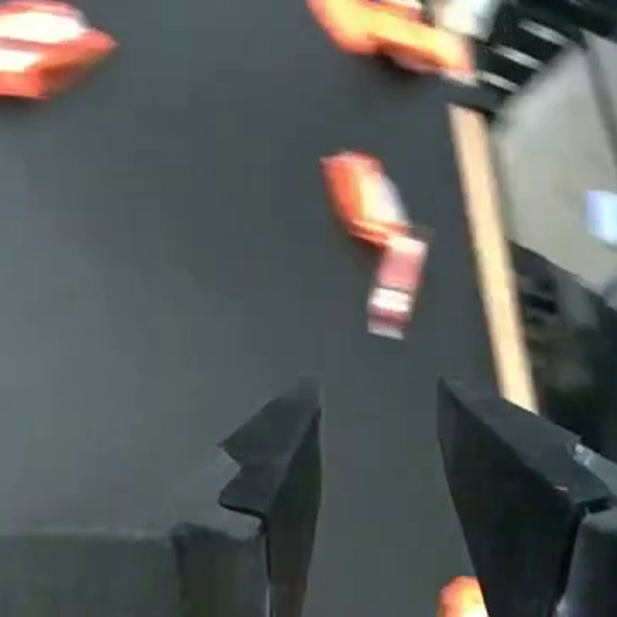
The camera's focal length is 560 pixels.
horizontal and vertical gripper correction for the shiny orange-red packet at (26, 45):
18 cm left, then 9 cm up.
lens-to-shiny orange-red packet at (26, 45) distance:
30 cm.
